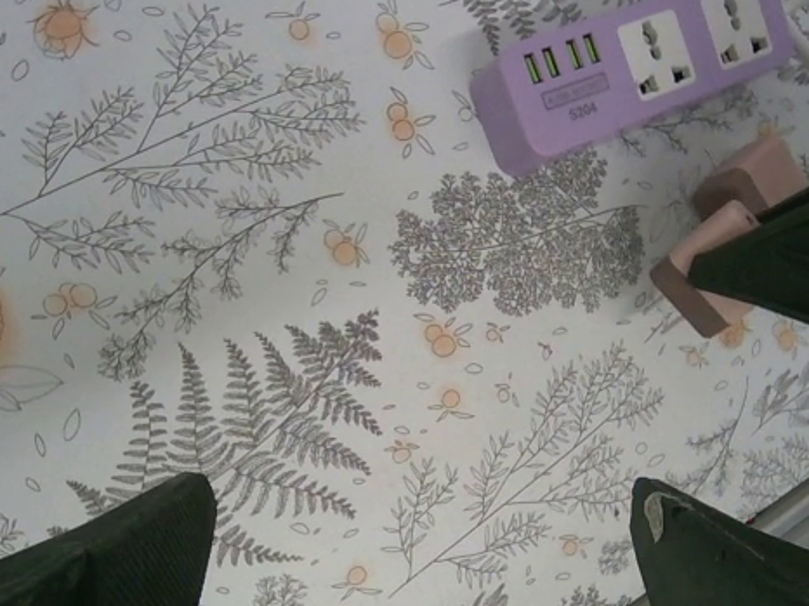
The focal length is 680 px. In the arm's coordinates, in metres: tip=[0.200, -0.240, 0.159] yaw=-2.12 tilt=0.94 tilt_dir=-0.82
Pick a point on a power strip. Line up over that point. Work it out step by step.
Power strip: at (580, 82)
Going straight down, the gripper lands at: (306, 456)
Gap right in the picture ≈ 0.111 m
Gap up in the picture ≈ 0.161 m
Picture right, in the arm's axes = (cos(yaw), sin(yaw)) = (cos(-2.12), sin(-2.12)) = (-0.522, -0.853)
Picture up, in the arm's axes = (-sin(yaw), cos(yaw)) = (0.853, -0.522)
Move = gap right * picture right + gap up * picture up = 0.111 * (-0.522, -0.853) + 0.161 * (0.853, -0.522) = (0.079, -0.179) m
New position = tip + move = (0.200, -0.240) + (0.079, -0.179) = (0.279, -0.419) m
Length of the move = sqrt(0.079^2 + (-0.179)^2) = 0.196 m
Lined up already (within 0.02 m)? 0.196 >= 0.02, so no
